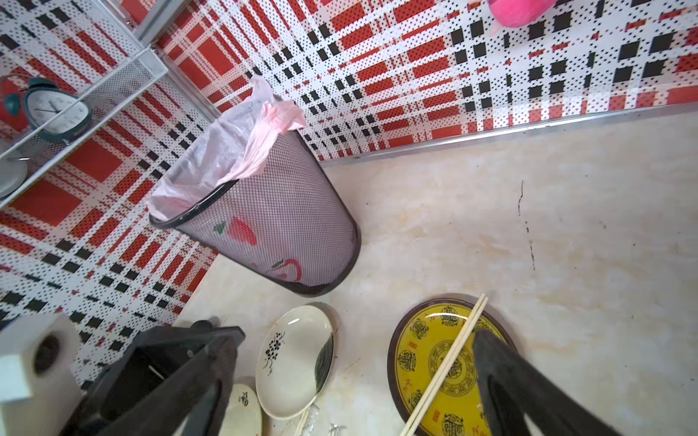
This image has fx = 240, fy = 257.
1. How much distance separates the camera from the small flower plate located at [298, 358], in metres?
~0.407 metres.
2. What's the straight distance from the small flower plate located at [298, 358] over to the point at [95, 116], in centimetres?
~62.0 centimetres.
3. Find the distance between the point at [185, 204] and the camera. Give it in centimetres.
~36.2 centimetres.
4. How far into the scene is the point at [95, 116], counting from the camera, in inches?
~20.1 inches.
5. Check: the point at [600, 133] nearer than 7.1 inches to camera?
No.
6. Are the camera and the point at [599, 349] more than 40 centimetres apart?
No.
